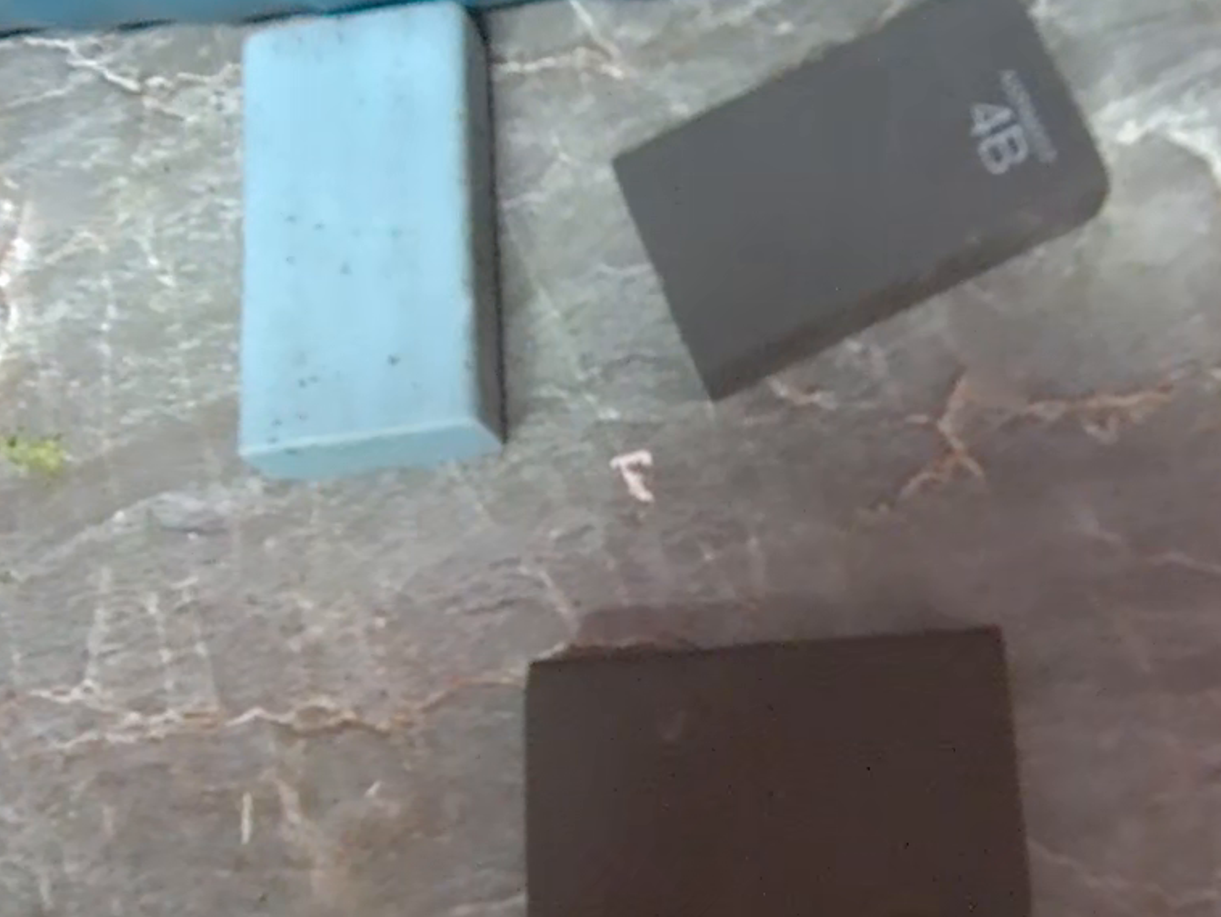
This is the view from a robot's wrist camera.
If the photo were rotated 180 degrees, which side of the black eraser at pixel column 907, row 158 would the blue eraser at pixel column 371, row 353 be on, left or right? Right
With the origin at the blue eraser at pixel column 371, row 353 and x increasing to the right in the image, is the black eraser at pixel column 907, row 158's x coordinate positive or negative? Positive
